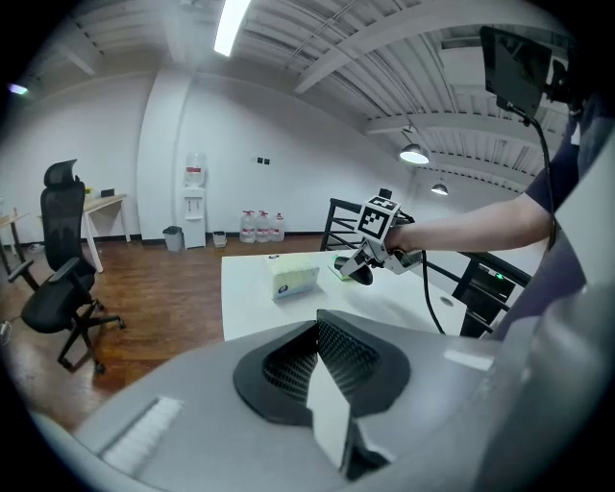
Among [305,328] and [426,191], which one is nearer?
[305,328]

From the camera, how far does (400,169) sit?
394.5 centimetres

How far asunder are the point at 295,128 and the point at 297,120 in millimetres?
160

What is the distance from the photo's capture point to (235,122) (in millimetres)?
1717

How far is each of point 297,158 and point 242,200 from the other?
125.0cm

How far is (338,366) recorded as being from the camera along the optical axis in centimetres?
7.2

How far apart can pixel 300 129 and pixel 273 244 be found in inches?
85.56

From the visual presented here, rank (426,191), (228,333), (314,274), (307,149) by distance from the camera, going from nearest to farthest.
(228,333) → (314,274) → (307,149) → (426,191)

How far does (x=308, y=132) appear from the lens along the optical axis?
234.8cm

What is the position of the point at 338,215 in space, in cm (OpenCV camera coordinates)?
(59.9, -60.2, 311.9)

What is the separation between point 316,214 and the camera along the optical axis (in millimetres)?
3058

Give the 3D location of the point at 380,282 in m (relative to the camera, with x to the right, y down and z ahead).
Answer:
(0.261, 0.152, 0.512)

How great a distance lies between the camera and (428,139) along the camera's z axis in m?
2.554

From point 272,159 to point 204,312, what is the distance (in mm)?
2397

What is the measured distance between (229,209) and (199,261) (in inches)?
39.15

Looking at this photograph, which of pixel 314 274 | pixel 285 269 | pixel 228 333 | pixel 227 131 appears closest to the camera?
pixel 228 333

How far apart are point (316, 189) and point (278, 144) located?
112.9 centimetres

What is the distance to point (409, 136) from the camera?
285.5 centimetres

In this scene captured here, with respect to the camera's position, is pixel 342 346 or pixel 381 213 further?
pixel 381 213

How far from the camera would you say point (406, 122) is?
2.053m

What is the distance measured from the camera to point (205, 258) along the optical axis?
166.2 cm

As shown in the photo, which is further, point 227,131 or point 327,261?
point 227,131

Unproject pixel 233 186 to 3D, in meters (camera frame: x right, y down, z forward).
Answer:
(-1.249, -0.909, 2.096)
